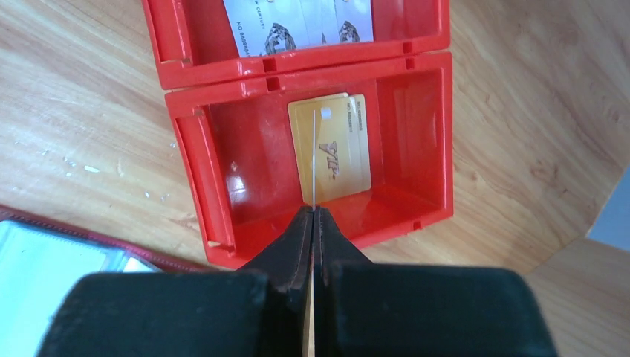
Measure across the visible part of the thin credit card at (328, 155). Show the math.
True size ≈ 8.5 cm
Edge pixels: (320, 100), (334, 197)
Size in the image = √((334 - 320)² + (197 - 100)²) = 98 px
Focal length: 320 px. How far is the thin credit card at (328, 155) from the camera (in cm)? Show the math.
Distance = focal length × true size / size in the image = 320 × 8.5 / 98 = 27.8 cm
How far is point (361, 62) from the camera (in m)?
0.185
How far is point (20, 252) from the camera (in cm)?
20.0
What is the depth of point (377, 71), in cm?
18.8
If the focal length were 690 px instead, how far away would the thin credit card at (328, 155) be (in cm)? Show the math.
Distance = focal length × true size / size in the image = 690 × 8.5 / 98 = 59.8 cm
